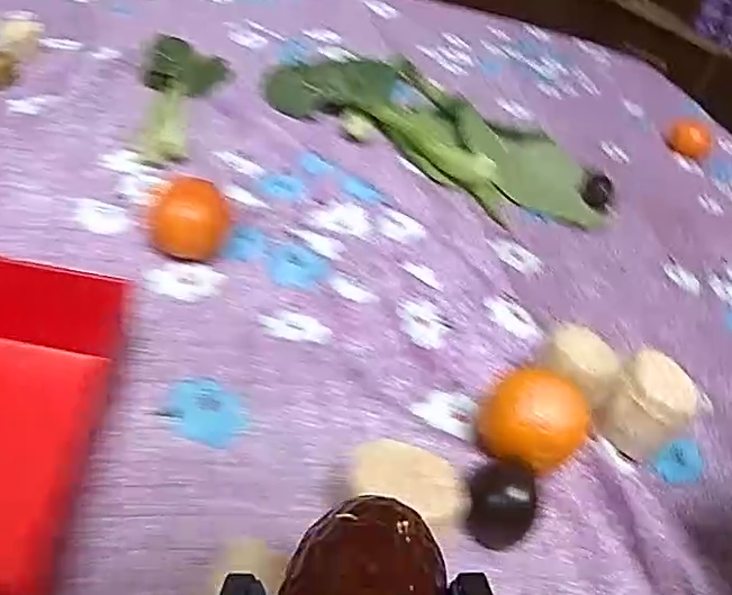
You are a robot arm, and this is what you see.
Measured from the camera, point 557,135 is 48.0 cm away.
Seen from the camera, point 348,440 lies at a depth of 21.5 cm.
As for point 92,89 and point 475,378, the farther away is point 92,89.
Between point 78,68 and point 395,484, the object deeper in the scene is point 78,68.
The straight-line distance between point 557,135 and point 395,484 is 36.9 cm.
